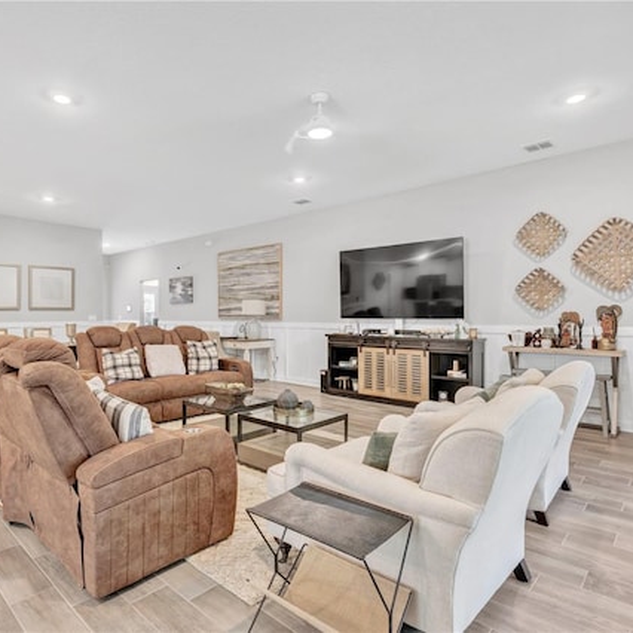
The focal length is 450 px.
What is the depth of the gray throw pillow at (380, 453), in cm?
182.4
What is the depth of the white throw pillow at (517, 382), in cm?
262.3
